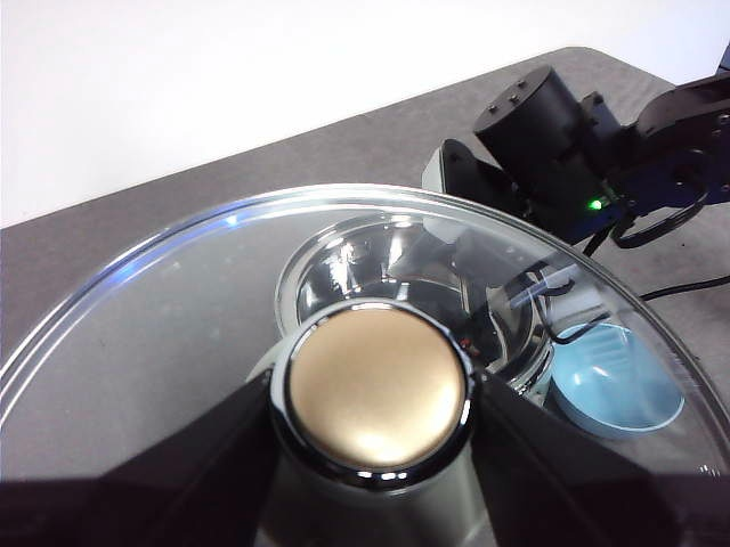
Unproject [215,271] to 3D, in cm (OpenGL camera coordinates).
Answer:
(-5.8, 0.1, -19.0)

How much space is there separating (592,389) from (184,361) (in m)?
0.426

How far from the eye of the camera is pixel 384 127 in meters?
0.900

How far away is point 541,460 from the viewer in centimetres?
8.8

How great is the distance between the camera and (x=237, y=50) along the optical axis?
2.523 ft

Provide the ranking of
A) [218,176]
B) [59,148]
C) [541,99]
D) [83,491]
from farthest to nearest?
[218,176], [59,148], [541,99], [83,491]

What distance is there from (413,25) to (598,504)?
0.941 m

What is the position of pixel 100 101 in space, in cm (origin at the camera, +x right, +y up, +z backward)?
(-37.4, 23.7, -71.5)

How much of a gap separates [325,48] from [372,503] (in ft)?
2.781

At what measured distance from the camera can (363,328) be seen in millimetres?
112

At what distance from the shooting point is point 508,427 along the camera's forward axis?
0.330 ft

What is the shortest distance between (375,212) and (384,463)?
123mm

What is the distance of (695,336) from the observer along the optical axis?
1.861 feet

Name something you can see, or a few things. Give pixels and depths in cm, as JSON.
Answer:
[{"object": "lid", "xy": [149, 342], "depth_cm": 18.2}, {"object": "round chrome-ringed knob", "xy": [376, 394], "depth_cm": 10.2}]

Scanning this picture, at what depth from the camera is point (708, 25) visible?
1.349 m

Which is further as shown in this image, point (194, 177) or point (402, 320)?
point (194, 177)

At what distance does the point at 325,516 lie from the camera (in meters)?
0.110

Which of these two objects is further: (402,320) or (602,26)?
(602,26)
